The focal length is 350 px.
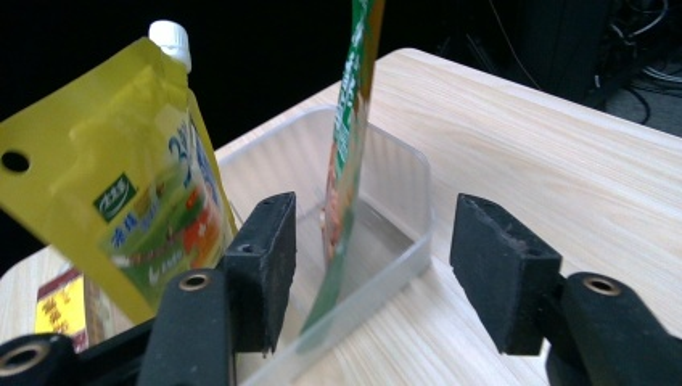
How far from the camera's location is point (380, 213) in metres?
0.318

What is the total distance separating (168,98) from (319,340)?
0.164m

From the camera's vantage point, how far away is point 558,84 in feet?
3.945

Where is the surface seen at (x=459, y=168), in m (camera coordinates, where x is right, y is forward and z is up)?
(0.115, 0.336, 0.025)

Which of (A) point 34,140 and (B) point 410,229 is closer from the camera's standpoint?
(A) point 34,140

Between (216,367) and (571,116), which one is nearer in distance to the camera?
(216,367)

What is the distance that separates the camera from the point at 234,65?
839mm

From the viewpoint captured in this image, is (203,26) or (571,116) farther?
(203,26)

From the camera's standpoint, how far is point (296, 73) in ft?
3.102

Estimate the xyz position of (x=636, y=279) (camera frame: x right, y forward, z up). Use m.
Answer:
(0.195, 0.228, -0.056)

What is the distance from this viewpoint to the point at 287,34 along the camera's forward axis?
88.4cm

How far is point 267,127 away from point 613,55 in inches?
50.40

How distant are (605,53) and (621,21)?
123 mm

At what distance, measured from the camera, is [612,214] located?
26.4cm

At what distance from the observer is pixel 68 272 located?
0.180m

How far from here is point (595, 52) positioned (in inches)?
42.01

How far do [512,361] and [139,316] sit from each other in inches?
8.19

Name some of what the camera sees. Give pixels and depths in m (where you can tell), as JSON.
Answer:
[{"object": "yellow spouted pouch", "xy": [121, 176], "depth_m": 0.128}, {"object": "green flat pouch", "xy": [349, 121]}, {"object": "small orange packet", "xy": [60, 306], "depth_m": 0.163}, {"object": "clear plastic bin", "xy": [406, 242]}]
